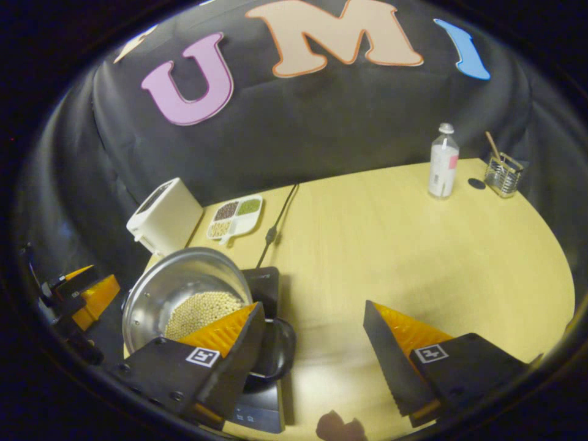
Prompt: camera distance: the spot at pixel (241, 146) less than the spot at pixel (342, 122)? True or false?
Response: false

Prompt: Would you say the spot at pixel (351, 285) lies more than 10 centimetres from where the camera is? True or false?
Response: true

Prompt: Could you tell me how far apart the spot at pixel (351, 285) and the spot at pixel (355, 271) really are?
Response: 3.0 centimetres

